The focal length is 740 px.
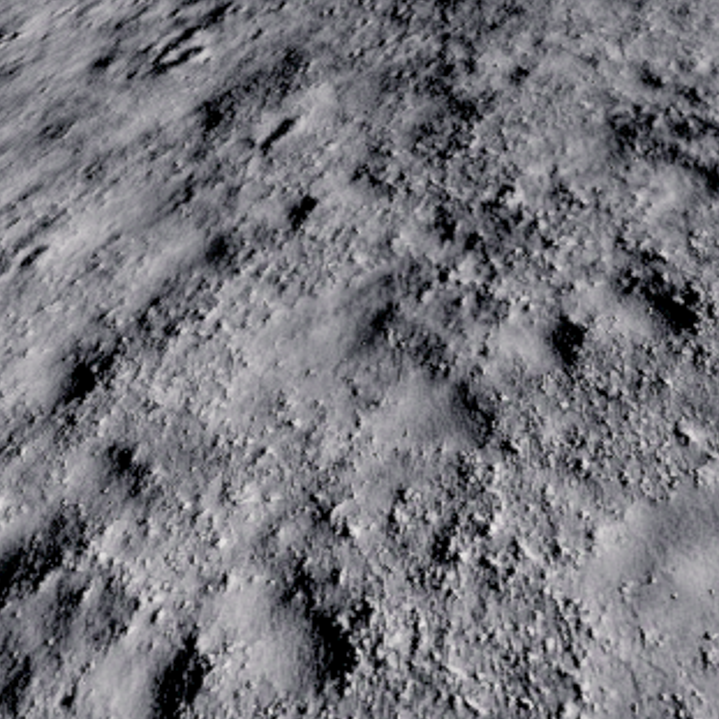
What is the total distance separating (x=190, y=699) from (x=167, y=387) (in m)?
3.15

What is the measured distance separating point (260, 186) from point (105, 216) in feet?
7.02

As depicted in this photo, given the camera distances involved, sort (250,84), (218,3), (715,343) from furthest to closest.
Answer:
(218,3)
(250,84)
(715,343)

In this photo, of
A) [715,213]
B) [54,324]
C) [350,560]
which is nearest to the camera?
[350,560]

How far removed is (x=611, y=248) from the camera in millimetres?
7361

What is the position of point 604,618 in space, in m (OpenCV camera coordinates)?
(1.61, 1.67, 4.71)

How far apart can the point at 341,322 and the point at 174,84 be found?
797cm

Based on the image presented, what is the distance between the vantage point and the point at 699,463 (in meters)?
5.33

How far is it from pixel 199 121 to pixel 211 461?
7.21 meters

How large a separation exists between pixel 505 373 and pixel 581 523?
1.66 m

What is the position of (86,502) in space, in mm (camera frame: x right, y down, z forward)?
(-2248, 1193, 6582)

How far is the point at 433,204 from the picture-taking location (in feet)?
28.6

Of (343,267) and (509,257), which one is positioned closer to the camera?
(509,257)

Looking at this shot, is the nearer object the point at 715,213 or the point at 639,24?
the point at 715,213

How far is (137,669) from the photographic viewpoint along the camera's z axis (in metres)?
5.33

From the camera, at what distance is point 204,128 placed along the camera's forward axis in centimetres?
1171

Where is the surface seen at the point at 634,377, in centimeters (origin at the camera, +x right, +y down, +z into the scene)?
(236, 15, 607)

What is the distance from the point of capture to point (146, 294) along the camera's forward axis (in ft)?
28.5

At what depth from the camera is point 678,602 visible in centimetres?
465

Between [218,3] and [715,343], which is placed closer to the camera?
[715,343]

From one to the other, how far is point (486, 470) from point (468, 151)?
5.15 meters

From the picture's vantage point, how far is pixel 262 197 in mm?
9718

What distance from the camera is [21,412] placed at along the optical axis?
7.67m
